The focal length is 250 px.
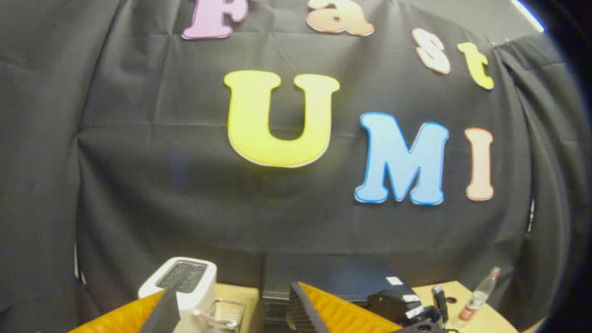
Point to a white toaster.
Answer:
(182, 299)

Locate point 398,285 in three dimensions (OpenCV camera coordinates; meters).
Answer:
(0.252, 0.286, 0.463)

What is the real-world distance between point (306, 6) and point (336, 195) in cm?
78.9

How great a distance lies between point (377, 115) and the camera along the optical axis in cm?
77.1

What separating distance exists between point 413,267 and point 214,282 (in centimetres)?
71.7

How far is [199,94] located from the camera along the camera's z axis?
696 mm

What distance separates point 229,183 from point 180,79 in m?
0.417

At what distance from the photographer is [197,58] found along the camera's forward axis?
27.54 inches

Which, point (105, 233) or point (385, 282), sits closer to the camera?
point (385, 282)

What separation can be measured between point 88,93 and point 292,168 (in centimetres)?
75.8

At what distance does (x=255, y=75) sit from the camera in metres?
0.717

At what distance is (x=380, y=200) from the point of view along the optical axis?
0.764m

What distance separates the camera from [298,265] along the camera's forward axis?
537 mm

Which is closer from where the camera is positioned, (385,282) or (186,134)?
(385,282)

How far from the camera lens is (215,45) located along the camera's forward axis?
71.1 cm

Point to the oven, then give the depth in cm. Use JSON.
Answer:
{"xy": [325, 276], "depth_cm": 49.2}

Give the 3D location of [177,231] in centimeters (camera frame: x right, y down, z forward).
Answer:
(-35.7, 23.0, 66.8)

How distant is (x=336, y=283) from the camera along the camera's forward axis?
1.522ft

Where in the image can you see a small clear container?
(221,322)
